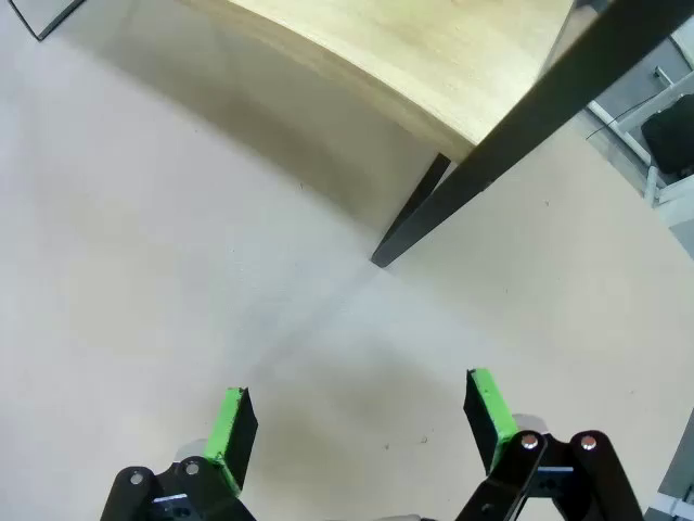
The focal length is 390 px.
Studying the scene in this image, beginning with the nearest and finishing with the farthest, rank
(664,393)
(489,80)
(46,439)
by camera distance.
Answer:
(489,80), (46,439), (664,393)

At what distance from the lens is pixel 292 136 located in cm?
27.2

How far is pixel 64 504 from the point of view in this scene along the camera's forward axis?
200 millimetres

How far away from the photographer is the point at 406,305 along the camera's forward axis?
10.29 inches

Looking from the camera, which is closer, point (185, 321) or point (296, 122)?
point (185, 321)

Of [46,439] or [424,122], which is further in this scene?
[46,439]

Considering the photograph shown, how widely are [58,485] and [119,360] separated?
0.126 m

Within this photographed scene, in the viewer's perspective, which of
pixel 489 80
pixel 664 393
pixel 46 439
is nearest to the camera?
pixel 489 80

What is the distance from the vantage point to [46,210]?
23.7 cm

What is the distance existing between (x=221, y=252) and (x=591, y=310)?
0.295m

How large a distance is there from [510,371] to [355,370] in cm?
11.6

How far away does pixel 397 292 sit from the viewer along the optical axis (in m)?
0.262

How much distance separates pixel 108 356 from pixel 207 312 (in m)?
0.081

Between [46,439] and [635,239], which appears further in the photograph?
[635,239]

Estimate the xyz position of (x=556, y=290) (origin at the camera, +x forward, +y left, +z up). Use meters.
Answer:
(0.279, -0.167, -0.018)

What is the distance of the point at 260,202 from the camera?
0.261 m

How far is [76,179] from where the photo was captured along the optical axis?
245 mm

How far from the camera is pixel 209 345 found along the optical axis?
240 millimetres

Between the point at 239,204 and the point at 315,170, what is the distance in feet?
0.192

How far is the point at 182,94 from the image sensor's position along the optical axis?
0.876 ft

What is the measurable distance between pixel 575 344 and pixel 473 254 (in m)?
0.117

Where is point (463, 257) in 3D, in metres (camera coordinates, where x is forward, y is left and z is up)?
(0.273, -0.084, 0.007)

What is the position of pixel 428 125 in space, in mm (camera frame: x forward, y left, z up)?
(111, -25, 43)
